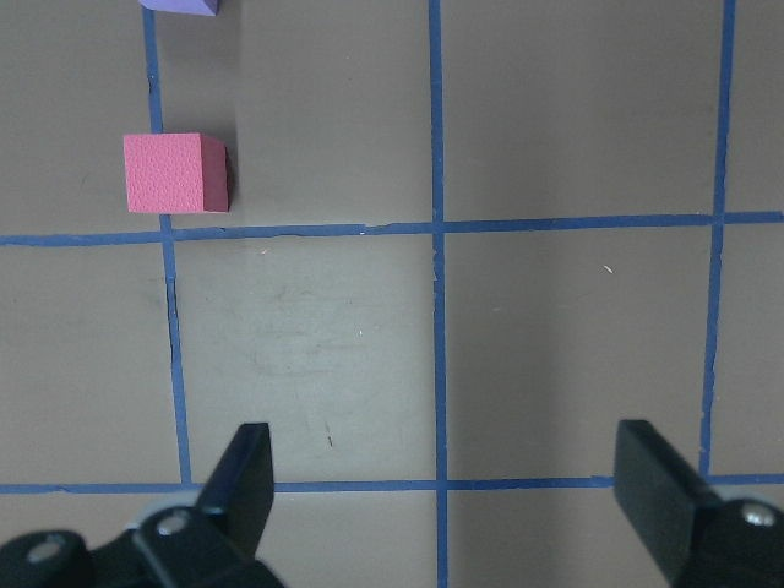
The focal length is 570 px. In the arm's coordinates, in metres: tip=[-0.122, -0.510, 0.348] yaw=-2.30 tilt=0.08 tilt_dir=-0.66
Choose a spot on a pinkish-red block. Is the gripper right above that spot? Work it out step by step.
Pinkish-red block: at (175, 170)
Spot straight below the gripper: (427, 288)
Error right in the picture: about -0.193 m
Error up in the picture: about 0.101 m
Picture right, in the arm's axes = (cos(yaw), sin(yaw)) = (cos(-2.30), sin(-2.30)) = (-0.666, -0.746)
Picture up, in the arm's axes = (-sin(yaw), cos(yaw)) = (0.746, -0.666)
Move = error right * picture right + error up * picture up = -0.193 * (-0.666, -0.746) + 0.101 * (0.746, -0.666) = (0.204, 0.077) m
Target = tip + move = (-0.122, -0.510) + (0.204, 0.077) = (0.082, -0.433) m
Distance to move = sqrt(0.204^2 + 0.077^2) = 0.218 m
Lined up (within 0.02 m)? 0.218 >= 0.02, so no
